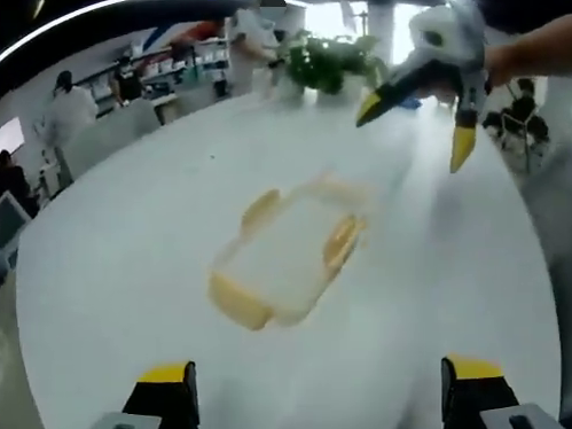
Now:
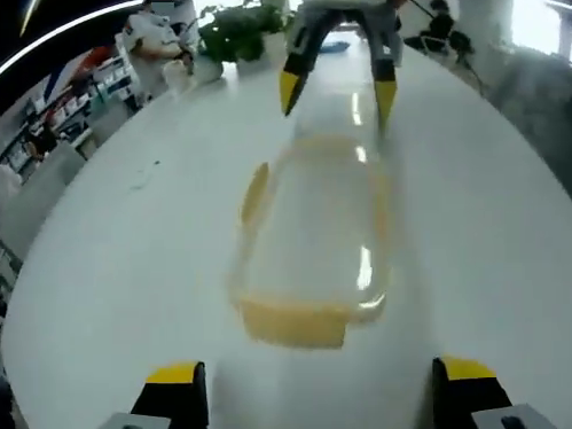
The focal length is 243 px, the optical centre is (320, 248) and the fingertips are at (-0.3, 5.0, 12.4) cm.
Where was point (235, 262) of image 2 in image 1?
[224, 250]
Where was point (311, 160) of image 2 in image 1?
[322, 199]
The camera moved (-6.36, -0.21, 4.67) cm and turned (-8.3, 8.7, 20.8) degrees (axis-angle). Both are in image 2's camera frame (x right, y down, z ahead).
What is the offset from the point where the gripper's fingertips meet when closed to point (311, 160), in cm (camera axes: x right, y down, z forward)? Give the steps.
Match in image 1: (322, 199)
Lens distortion: small
Corrected for the turn = (322, 199) rotated by (8.3, -8.7, -20.8) degrees = (260, 170)
Parallax in x = 260 - 311 = -51 px
Pixels from centre = 260 - 320 = -60 px
Depth = (focal length * move right - pixels from centre * move ahead) / parallax = (243 * (-6.36) - (-60) * 4.67) / (-51) = (-1545.48 - (-280.2)) / (-51) = -1265.28 / (-51) = 24.8 cm
Right of the camera: about -1.0 cm
Down from the camera: about -9.5 cm
Offset = (right, down, depth) - fingertips = (-1.0, -9.5, 24.8) - (-0.3, 5.0, 12.4) = (-0.7, -14.5, 12.4) cm
Between the fingers? no
